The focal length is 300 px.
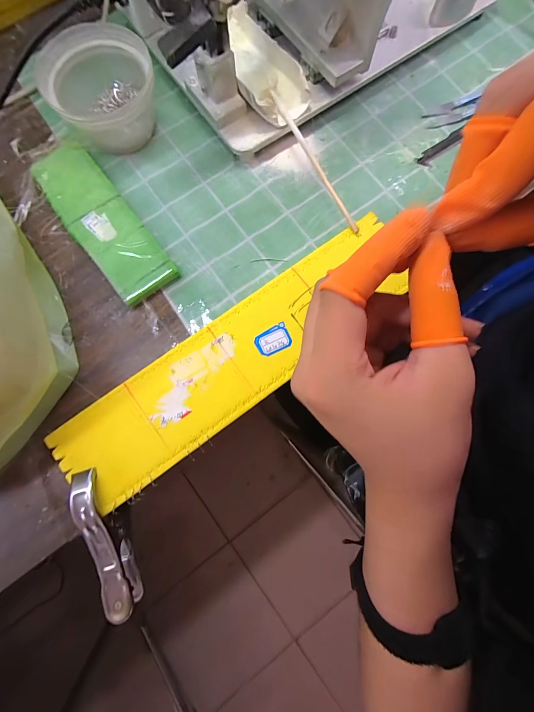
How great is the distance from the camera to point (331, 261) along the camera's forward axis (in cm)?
27.5

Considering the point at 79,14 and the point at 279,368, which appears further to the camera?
the point at 79,14

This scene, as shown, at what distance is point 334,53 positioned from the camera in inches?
11.07

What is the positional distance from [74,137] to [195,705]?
49.36 inches

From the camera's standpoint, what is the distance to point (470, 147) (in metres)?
0.129

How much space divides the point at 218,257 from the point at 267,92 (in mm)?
160

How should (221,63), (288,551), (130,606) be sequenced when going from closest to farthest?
(130,606) → (221,63) → (288,551)

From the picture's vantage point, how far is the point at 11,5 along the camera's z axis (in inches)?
12.94

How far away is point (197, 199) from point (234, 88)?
10.4cm

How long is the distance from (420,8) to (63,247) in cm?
44.7

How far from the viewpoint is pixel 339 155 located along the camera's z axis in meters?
0.310

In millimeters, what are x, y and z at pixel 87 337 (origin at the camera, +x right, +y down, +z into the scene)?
(-165, -17, 273)

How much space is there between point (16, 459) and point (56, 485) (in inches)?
1.62

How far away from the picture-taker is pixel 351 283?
0.413 feet

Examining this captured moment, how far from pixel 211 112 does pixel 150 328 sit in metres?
0.213

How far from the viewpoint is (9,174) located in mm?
307

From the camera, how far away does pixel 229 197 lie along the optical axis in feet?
0.985

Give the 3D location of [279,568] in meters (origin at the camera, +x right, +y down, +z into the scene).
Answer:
(0.034, 0.597, 0.836)

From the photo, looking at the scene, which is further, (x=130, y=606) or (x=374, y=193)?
(x=374, y=193)

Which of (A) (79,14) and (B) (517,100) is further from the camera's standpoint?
(A) (79,14)

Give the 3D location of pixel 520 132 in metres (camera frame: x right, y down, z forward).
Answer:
(0.093, -0.082, 0.111)

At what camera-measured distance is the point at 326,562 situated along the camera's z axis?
83.5cm

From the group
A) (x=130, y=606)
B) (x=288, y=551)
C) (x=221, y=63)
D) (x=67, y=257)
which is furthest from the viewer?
(x=288, y=551)
